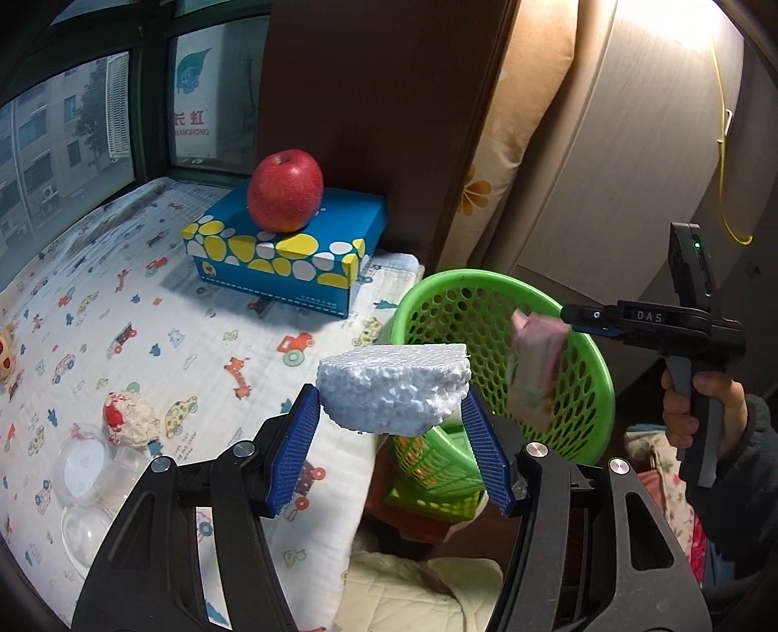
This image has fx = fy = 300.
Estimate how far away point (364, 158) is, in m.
0.355
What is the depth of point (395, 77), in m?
0.274
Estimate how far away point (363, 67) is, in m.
0.271
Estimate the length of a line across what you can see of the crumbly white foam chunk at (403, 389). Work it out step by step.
True size ≈ 5.5 cm
Edge pixels: (320, 391), (468, 389)
Apparent size = √((468 - 320)² + (391 - 389)²) = 148 px
